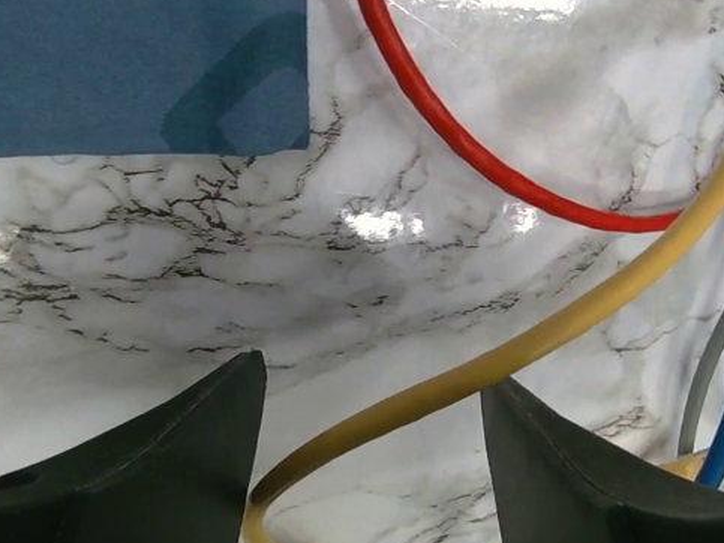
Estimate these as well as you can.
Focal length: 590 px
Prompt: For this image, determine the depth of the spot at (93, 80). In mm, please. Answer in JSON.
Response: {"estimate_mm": 122}

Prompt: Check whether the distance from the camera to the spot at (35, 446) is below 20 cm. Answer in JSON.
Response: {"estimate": true}

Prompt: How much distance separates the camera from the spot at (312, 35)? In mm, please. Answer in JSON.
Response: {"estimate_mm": 139}

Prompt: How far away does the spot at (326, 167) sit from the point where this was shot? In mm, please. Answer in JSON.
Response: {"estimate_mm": 152}

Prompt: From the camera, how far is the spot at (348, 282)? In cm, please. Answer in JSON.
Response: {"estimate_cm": 16.6}

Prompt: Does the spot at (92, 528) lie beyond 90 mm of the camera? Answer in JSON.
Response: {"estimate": false}

